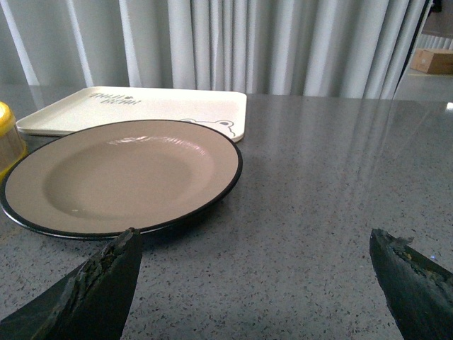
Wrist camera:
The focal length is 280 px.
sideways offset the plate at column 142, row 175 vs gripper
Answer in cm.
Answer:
Estimate: 10.4 cm left.
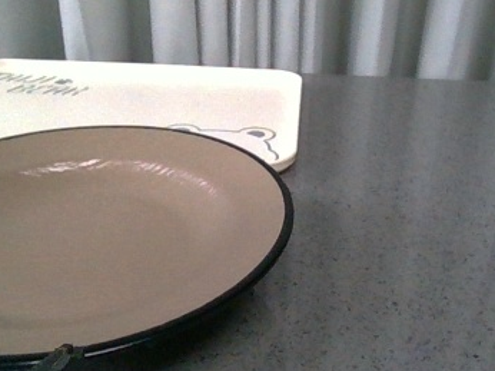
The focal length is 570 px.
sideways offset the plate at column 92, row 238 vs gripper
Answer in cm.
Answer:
Estimate: 10.3 cm left.
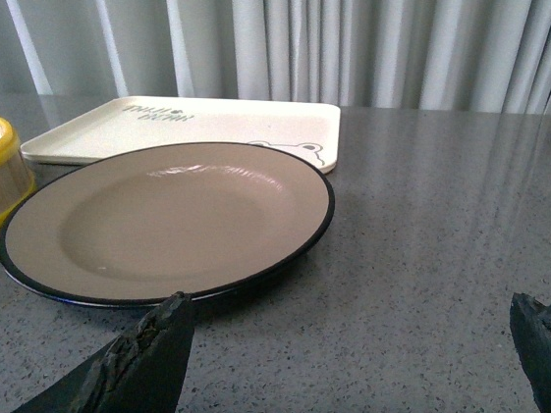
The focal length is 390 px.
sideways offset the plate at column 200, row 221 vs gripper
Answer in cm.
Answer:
Estimate: 9.9 cm left.
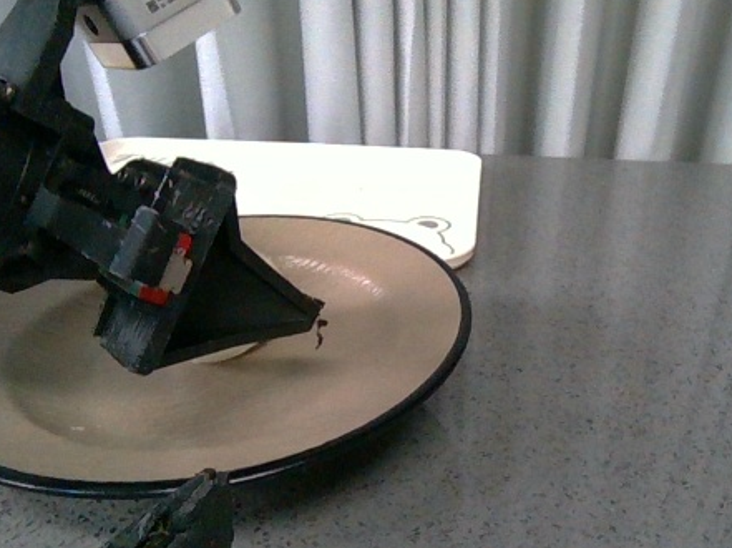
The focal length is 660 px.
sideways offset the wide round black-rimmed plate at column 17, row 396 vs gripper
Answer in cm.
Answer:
Estimate: 17.0 cm left.
